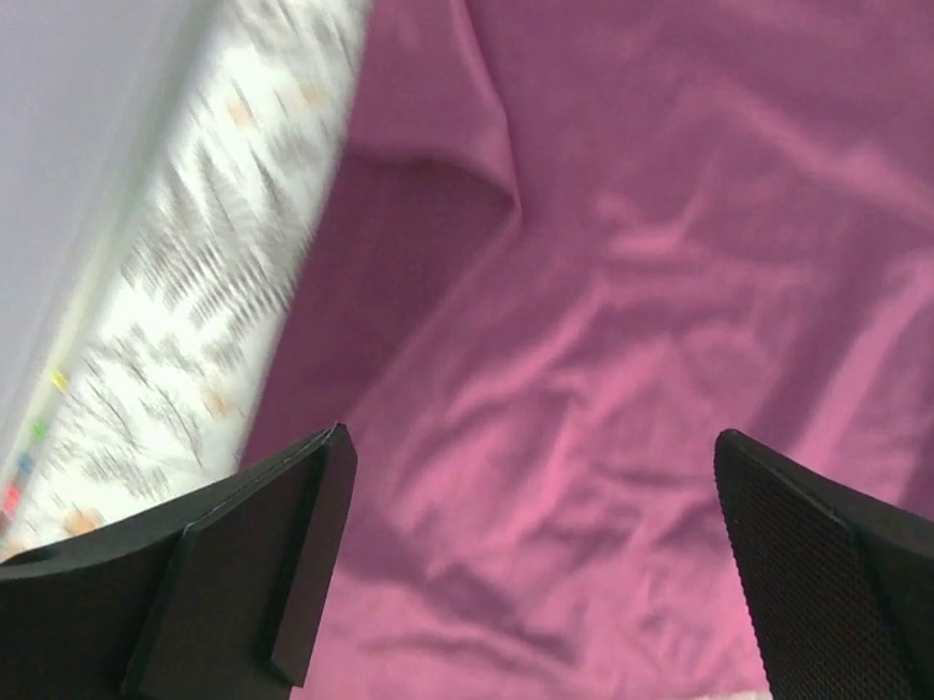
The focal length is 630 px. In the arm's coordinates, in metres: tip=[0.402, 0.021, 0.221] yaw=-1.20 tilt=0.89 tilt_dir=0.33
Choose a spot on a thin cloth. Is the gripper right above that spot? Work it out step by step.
Thin cloth: pixel (653, 244)
Spot straight below the gripper: (514, 394)
Gap right in the picture ~ 0.077 m
Gap up in the picture ~ 0.085 m
Picture right, in the arm's axes = (cos(yaw), sin(yaw)) = (cos(-1.20), sin(-1.20)) = (0.362, -0.932)
Picture up, in the arm's axes = (-sin(yaw), cos(yaw)) = (0.932, 0.362)
Move = gap right * picture right + gap up * picture up = 0.077 * (0.362, -0.932) + 0.085 * (0.932, 0.362) = (0.107, -0.041) m
Goal = tip + move = (0.402, 0.021) + (0.107, -0.041) = (0.509, -0.020) m
Length of the move = sqrt(0.107**2 + (-0.041)**2) = 0.115 m
Lined up (within 0.02 m)? 0.115 >= 0.02, so no
